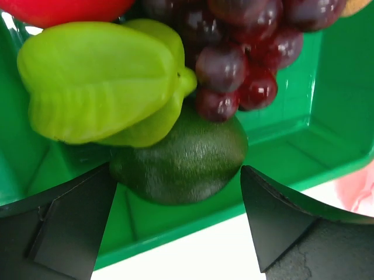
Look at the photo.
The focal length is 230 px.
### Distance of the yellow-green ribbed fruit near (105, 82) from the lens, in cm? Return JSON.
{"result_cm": 7.9}

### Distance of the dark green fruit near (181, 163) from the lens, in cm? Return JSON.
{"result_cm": 11.4}

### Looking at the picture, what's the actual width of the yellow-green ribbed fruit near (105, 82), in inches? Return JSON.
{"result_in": 2.6}

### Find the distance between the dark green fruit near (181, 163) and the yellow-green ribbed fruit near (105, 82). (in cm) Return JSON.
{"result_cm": 5.3}

